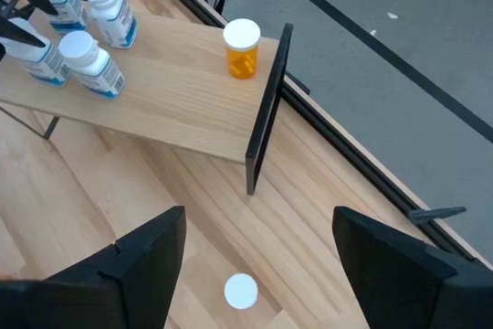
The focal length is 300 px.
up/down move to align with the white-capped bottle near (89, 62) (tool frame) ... Up: 4.8 centimetres.
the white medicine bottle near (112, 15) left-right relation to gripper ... Left.
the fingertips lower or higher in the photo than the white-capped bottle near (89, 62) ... Lower.
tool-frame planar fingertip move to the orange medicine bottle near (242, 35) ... Left: 0.2 centimetres, up: 7.8 centimetres.
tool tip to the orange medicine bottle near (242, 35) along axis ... 28.8 centimetres.
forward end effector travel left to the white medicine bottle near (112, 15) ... 32.6 centimetres.
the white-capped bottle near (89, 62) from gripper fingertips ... 32.6 centimetres.
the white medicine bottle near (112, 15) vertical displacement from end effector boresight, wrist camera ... Up: 10.5 centimetres.
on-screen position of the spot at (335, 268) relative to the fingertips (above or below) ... Below.
